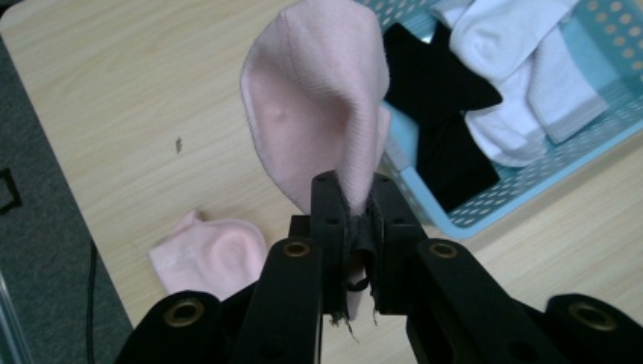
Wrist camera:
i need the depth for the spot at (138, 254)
12.3 in
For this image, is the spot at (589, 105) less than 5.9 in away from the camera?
no
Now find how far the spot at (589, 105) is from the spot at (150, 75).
17.7 in
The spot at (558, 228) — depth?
12.9 in
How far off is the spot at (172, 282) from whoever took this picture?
11.7 in
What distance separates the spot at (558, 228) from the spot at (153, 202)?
15.8 in
